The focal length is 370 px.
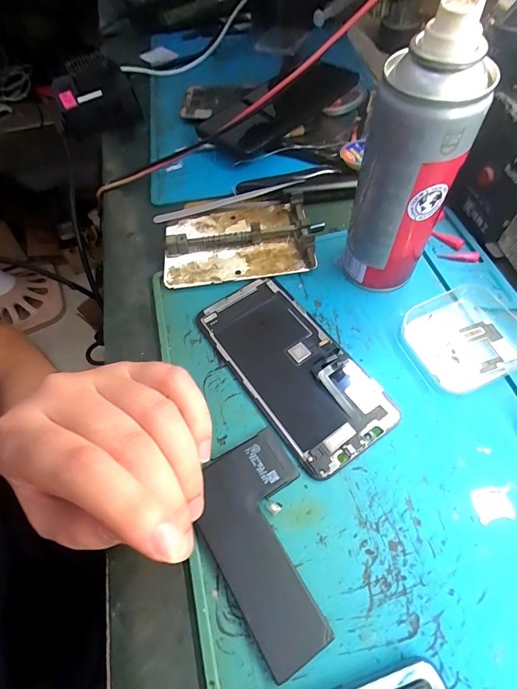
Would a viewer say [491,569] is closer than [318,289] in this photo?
Yes

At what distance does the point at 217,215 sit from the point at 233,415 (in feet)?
0.584

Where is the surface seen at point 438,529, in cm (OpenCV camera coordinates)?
(9.3, 9.6, 19.0)

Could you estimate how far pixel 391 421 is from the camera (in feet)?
0.714

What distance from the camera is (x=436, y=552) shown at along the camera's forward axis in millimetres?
185

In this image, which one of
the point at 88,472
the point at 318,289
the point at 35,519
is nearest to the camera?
the point at 88,472

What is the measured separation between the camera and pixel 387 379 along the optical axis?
23.3cm

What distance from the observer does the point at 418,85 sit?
0.550 ft

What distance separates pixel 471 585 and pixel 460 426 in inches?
3.14

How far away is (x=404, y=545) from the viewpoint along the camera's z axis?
0.615ft

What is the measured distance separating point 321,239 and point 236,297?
87 millimetres

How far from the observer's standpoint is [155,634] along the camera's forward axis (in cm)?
17.6

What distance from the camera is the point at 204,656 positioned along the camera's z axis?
0.169 meters

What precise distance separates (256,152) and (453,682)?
1.239 feet

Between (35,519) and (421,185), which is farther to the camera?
(421,185)

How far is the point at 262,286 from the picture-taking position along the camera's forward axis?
273 millimetres

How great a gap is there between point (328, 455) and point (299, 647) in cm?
8.7

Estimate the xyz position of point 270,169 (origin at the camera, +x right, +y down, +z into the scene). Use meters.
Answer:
(0.011, -0.162, 0.342)

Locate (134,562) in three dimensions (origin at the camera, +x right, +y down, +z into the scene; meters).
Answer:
(-0.064, 0.113, 0.191)

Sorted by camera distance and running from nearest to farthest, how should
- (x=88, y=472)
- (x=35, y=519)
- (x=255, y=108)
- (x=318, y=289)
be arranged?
(x=88, y=472), (x=35, y=519), (x=318, y=289), (x=255, y=108)

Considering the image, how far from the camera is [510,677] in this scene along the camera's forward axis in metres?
0.159

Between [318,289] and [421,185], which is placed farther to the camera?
[318,289]

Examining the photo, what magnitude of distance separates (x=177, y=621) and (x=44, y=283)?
127.7cm
